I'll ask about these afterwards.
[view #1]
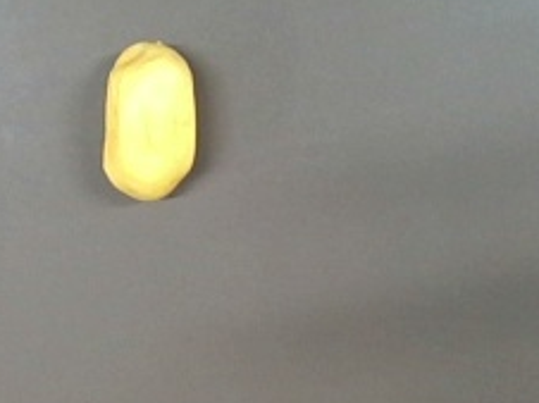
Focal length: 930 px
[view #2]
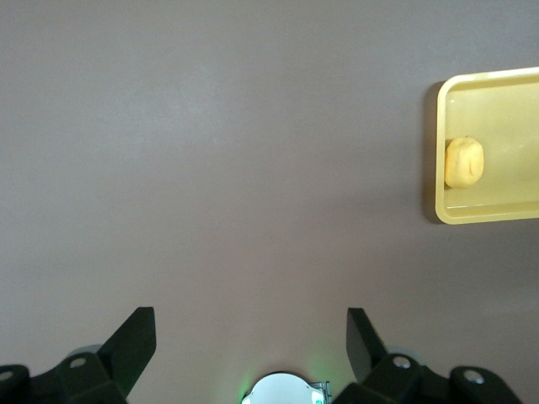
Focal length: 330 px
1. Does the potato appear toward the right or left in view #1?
left
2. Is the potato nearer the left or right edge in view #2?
right
